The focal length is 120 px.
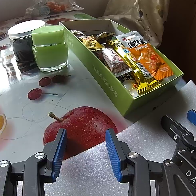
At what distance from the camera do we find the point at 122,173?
0.07 meters

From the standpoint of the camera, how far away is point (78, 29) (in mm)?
272

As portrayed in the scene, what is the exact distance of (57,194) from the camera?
3.15 inches

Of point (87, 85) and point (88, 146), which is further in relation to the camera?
point (87, 85)

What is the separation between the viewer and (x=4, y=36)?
253 millimetres

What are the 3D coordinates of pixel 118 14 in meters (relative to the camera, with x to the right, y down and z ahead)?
(0.139, -0.513, 0.629)

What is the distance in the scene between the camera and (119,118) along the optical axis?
150 mm

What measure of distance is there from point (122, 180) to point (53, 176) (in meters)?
0.04

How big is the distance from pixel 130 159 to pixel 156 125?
0.301ft

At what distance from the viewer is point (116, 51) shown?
199mm

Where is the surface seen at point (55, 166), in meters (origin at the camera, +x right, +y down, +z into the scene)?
(-0.026, 0.044, 0.067)

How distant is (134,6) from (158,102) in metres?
0.68

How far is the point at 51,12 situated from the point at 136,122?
0.53 m

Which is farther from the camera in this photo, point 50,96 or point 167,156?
point 50,96

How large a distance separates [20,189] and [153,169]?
116mm

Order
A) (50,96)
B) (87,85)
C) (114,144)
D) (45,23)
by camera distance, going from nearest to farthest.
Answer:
(114,144) → (50,96) → (87,85) → (45,23)

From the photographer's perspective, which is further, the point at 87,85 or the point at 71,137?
the point at 87,85

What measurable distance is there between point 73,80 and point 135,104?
0.09 m

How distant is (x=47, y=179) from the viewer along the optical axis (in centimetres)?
5.9

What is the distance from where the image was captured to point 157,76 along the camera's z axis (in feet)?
0.58

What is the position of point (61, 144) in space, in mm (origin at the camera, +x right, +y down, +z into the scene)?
(-29, 38, 92)

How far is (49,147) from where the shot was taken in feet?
0.27

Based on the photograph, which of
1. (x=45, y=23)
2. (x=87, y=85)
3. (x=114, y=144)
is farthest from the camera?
(x=45, y=23)
